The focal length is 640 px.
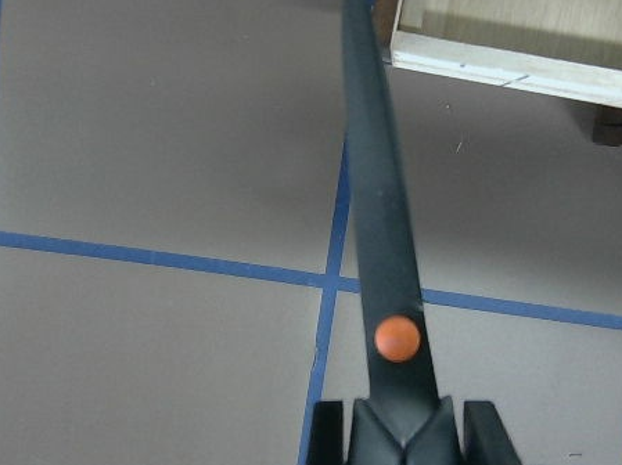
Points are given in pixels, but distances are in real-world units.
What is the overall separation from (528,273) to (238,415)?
0.746 ft

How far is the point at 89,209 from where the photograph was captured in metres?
0.441

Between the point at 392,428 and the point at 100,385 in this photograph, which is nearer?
the point at 392,428

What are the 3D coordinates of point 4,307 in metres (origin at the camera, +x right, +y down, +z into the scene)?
(-0.209, 0.051, 0.456)

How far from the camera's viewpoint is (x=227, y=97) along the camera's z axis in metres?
0.424

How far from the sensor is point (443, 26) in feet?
0.965

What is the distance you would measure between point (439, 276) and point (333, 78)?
6.04 inches

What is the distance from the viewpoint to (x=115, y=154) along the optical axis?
1.423 ft

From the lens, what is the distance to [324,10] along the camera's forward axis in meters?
0.412

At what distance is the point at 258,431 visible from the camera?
466 millimetres

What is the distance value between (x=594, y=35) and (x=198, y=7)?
24.6 cm

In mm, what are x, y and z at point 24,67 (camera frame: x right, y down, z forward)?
(-186, -108, 425)

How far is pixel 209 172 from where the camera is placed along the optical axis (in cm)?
43.4

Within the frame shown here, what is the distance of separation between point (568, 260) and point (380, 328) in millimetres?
331

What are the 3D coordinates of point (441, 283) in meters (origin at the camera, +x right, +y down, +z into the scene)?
(0.091, 0.035, 0.442)

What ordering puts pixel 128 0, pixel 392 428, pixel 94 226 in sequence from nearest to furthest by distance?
pixel 392 428 < pixel 128 0 < pixel 94 226

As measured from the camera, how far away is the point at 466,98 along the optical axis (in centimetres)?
41.8

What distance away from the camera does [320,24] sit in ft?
1.355

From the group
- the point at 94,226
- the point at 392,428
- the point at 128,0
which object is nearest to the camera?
the point at 392,428

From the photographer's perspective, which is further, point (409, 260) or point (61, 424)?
point (61, 424)

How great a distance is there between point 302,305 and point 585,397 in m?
0.214

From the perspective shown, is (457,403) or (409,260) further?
(457,403)

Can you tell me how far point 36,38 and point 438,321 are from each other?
327 mm
